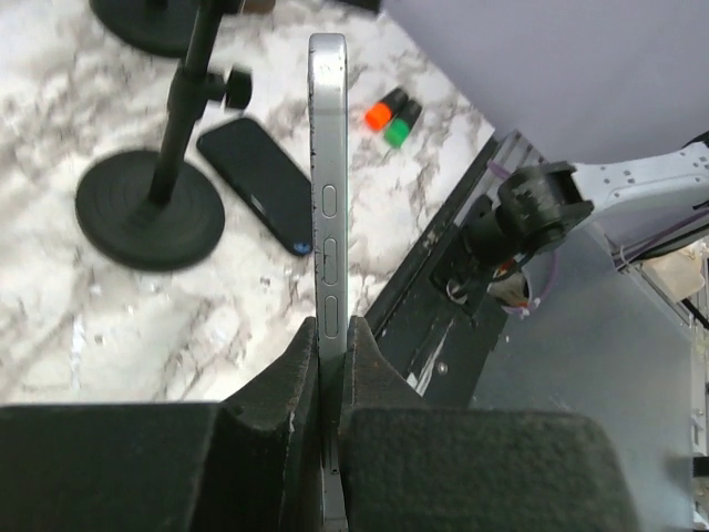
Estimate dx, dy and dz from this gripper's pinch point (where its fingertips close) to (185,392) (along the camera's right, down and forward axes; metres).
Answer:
(-0.121, 0.071, 0.170)

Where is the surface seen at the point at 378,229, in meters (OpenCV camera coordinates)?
(0.023, -0.047, 0.491)

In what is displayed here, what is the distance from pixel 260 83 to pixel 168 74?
0.100 metres

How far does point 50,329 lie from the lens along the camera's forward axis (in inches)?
11.44

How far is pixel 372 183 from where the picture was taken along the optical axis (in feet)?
1.696

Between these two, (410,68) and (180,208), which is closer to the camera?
(180,208)

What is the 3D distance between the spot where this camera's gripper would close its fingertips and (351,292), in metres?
0.288

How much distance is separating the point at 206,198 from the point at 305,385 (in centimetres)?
32.7

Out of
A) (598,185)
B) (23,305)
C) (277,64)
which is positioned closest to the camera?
(23,305)

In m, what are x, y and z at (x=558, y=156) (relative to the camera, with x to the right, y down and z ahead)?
(0.346, -0.197, 0.744)

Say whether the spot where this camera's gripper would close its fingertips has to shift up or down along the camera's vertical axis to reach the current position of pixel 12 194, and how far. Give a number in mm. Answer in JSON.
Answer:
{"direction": "up", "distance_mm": 74}

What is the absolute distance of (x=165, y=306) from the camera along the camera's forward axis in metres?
0.336

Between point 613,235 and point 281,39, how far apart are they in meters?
0.642

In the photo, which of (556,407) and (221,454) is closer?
(221,454)

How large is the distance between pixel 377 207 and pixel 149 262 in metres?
0.260

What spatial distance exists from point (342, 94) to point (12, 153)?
1.152 ft

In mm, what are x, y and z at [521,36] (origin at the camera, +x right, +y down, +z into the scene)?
(249, -360, 658)

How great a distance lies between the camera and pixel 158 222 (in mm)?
346

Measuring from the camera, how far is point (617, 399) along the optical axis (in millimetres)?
596

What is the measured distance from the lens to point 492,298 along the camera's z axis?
21.37 inches

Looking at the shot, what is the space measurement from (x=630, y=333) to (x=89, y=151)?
0.760 metres

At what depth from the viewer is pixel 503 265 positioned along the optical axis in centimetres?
57.1

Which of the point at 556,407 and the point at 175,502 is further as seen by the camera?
the point at 556,407

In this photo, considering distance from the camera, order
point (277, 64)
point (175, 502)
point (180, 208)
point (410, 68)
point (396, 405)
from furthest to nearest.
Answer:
point (410, 68), point (277, 64), point (180, 208), point (396, 405), point (175, 502)

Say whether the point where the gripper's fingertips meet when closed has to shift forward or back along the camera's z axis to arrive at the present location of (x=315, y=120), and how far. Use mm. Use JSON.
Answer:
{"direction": "back", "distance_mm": 61}

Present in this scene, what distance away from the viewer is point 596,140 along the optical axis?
2.291ft

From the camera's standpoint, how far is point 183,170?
0.375 meters
